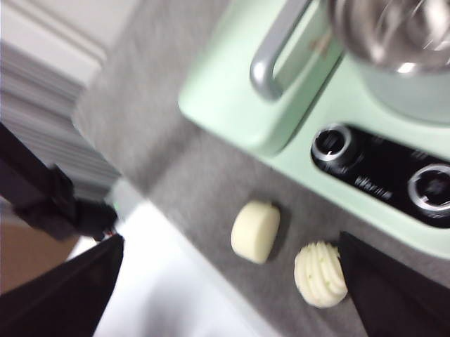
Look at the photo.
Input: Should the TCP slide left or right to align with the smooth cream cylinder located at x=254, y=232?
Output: right
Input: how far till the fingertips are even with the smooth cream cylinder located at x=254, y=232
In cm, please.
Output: around 18cm
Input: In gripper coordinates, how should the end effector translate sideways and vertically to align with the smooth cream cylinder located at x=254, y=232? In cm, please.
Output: right 2cm, down 11cm
